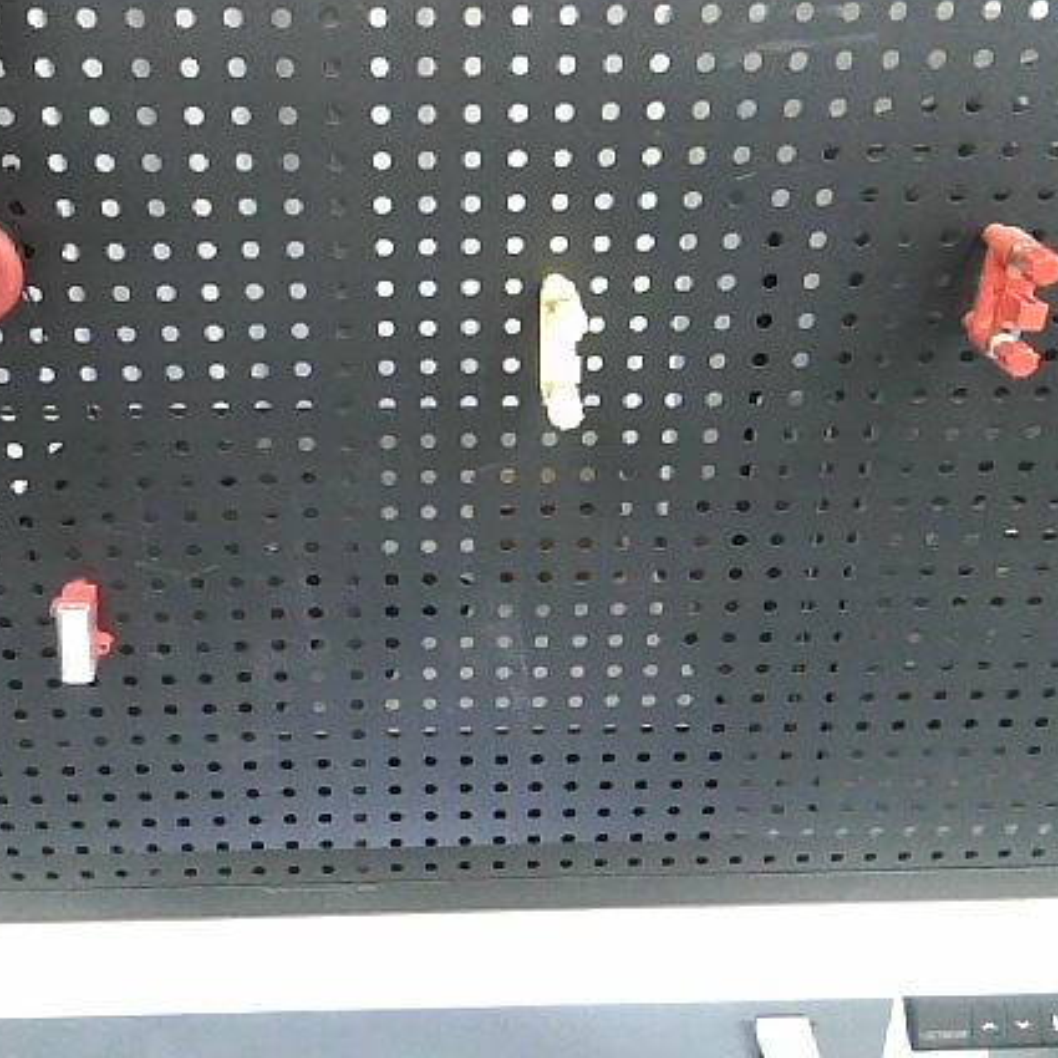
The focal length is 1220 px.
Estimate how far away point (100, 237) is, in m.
0.431
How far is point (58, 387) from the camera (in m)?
0.457
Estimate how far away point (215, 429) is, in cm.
47.1
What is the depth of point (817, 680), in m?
0.532
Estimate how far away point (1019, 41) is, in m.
0.418
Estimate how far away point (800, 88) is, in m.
0.424
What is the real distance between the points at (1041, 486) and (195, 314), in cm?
34.3
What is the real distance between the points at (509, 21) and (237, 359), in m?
0.155
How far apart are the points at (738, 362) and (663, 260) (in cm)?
5.1
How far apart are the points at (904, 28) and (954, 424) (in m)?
0.155
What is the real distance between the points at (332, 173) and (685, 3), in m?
0.132
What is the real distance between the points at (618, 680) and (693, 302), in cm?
17.0
